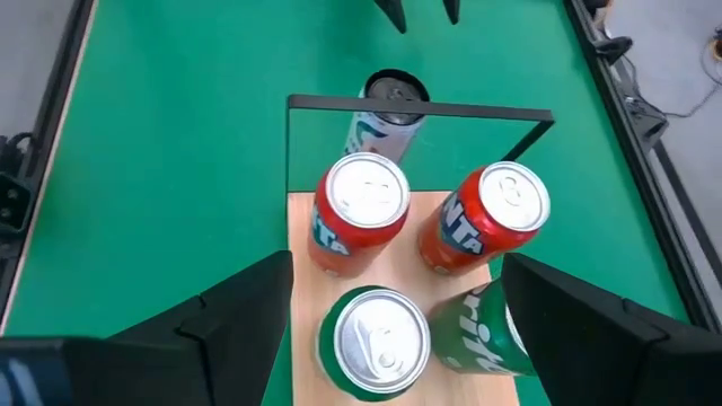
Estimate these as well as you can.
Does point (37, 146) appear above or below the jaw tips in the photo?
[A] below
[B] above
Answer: B
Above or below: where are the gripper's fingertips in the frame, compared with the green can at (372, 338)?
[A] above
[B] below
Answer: A
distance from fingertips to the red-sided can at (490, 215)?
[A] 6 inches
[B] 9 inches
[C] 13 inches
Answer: A
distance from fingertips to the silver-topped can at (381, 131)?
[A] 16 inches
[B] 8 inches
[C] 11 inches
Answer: B
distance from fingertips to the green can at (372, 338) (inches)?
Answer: 4 inches.
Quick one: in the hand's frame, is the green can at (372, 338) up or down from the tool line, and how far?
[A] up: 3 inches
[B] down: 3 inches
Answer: B
